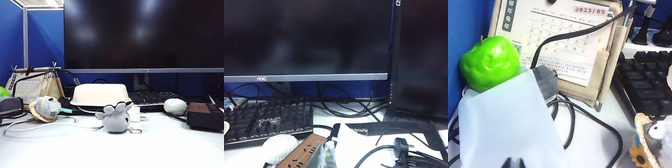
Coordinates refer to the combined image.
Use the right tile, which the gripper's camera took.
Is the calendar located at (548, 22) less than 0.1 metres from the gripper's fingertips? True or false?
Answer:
false
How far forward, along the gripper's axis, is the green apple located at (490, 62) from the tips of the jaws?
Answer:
8.1 inches
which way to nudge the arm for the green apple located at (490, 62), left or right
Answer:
left
